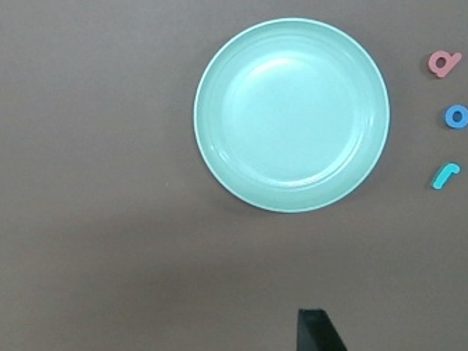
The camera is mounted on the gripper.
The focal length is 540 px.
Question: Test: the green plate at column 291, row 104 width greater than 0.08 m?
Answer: yes

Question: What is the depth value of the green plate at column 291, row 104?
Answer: Estimated at 0.566 m.

